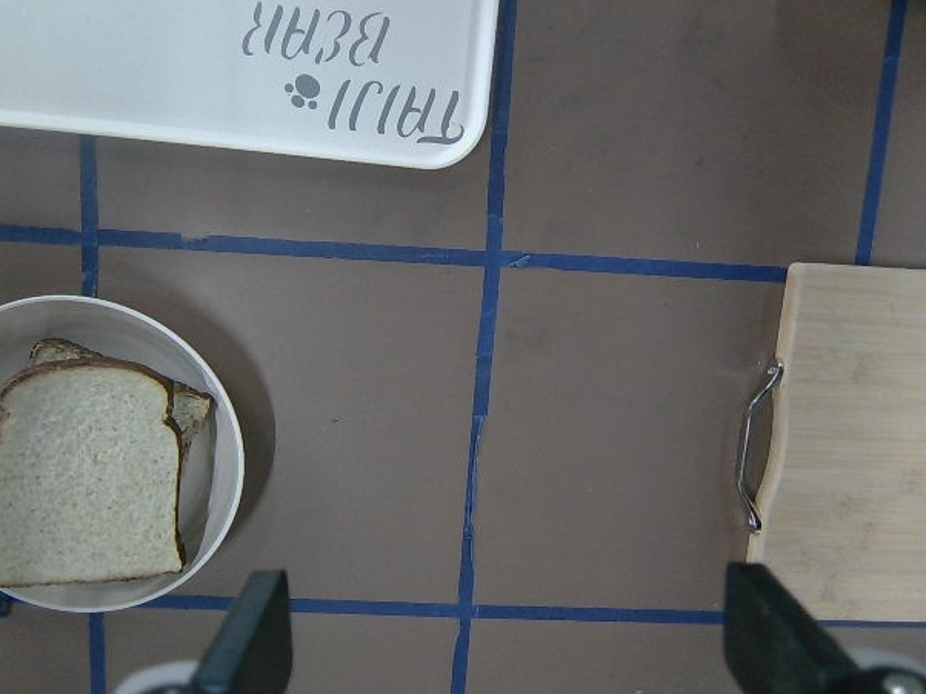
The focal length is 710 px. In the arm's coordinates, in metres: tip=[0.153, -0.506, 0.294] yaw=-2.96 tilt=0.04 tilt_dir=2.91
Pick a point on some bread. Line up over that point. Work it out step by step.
Bread: at (85, 448)
Going straight down, the gripper lands at: (451, 365)
Gap right in the image ~ -0.211 m
Gap up in the image ~ -0.037 m
Image right, in the arm's axes = (cos(yaw), sin(yaw)) = (cos(-2.96), sin(-2.96)) = (-0.984, -0.181)
Image up, in the arm's axes = (-sin(yaw), cos(yaw)) = (0.181, -0.984)
Move = gap right * image right + gap up * image up = -0.211 * (-0.984, -0.181) + (-0.037) * (0.181, -0.984) = (0.201, 0.075) m
New position = tip + move = (0.153, -0.506) + (0.201, 0.075) = (0.354, -0.431) m
Distance to move = sqrt(0.201**2 + 0.075**2) = 0.215 m
Lined up already (within 0.02 m)? 0.215 >= 0.02, so no
